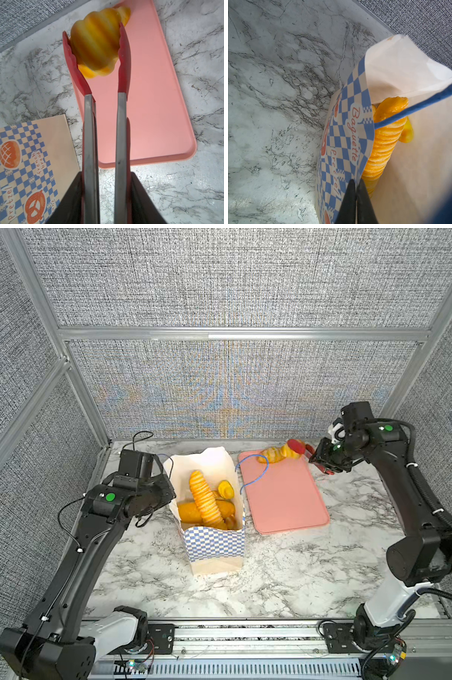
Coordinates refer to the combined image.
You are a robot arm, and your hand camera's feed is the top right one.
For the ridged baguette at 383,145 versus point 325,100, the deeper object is point 325,100.
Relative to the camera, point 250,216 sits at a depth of 27 cm.
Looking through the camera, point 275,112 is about 30 cm away.
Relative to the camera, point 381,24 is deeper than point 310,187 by 13 cm.
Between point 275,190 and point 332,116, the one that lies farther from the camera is point 275,190.
